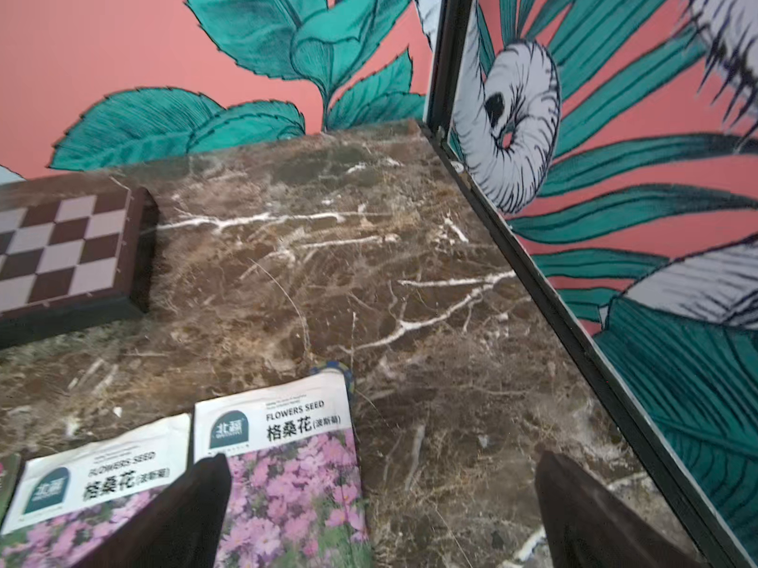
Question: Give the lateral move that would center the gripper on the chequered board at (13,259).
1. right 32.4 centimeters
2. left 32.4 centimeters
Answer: 2

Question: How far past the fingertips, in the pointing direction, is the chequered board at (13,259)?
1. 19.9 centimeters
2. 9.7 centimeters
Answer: 1

